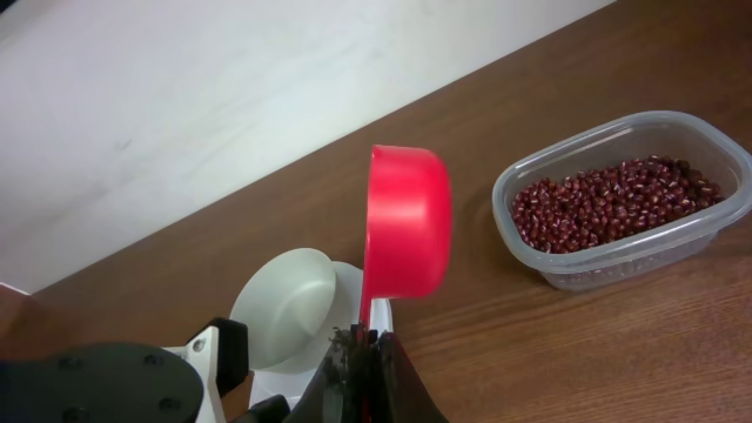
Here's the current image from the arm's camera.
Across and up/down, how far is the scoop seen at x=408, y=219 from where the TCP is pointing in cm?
Translate 0.8cm right and 3.2cm up.

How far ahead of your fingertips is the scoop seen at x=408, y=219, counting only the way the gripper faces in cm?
1.0cm in the pointing direction.

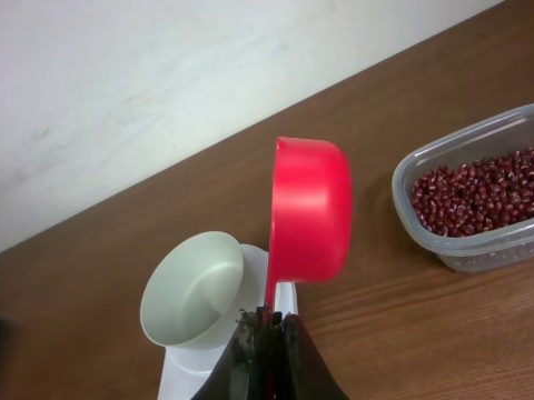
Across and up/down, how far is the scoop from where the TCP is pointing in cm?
Translate 0.9cm right and 2.9cm up.

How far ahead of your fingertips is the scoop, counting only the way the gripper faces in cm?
1.5cm in the pointing direction.

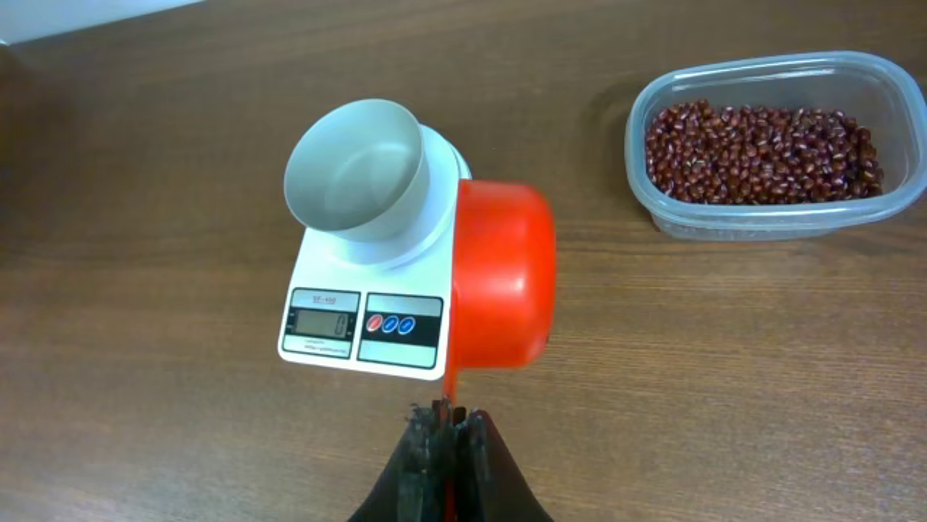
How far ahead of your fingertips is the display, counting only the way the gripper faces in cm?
26.7cm in the pointing direction.

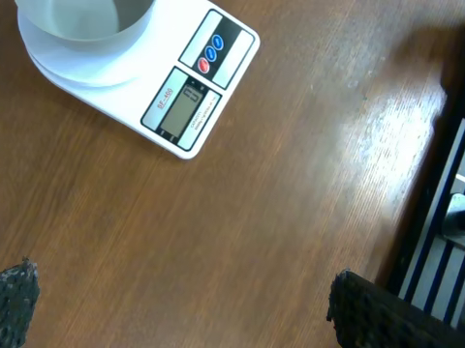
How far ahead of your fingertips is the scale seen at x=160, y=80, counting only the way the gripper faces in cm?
24.1cm in the pointing direction.

